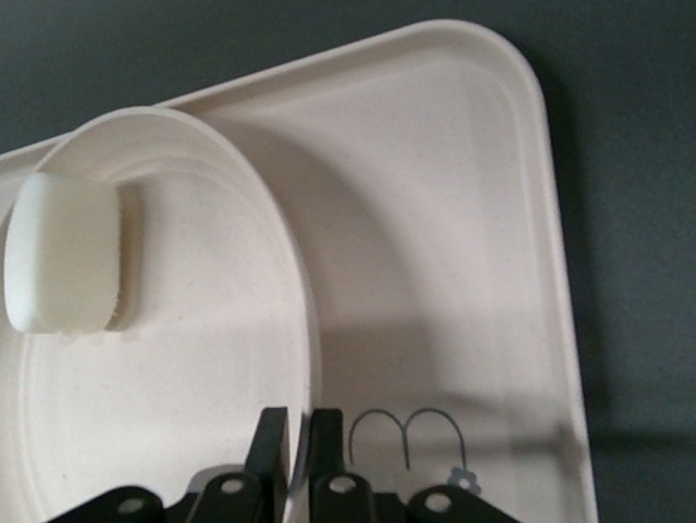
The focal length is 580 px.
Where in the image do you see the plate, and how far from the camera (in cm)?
(144,380), 19.8 cm

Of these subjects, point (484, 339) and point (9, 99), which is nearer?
point (484, 339)

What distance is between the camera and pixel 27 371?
215 mm

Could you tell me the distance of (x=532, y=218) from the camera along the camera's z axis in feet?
0.572

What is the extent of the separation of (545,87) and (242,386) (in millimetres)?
132

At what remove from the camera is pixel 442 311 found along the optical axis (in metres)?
0.186

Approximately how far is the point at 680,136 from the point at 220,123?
158mm

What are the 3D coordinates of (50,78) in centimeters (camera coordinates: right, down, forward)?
(-14.4, -8.9, 27.1)

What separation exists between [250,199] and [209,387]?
0.209 feet

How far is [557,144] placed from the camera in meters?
0.175

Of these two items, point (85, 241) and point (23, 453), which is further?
point (23, 453)

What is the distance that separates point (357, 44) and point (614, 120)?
84 millimetres

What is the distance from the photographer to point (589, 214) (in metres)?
0.171

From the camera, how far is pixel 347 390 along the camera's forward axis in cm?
20.4

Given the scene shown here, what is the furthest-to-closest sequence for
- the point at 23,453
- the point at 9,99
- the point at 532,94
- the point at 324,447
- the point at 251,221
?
the point at 9,99
the point at 23,453
the point at 251,221
the point at 532,94
the point at 324,447

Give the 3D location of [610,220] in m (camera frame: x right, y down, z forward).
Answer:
(0.075, -0.012, 0.169)

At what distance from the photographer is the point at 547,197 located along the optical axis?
6.77 inches

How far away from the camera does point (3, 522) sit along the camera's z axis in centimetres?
20.9
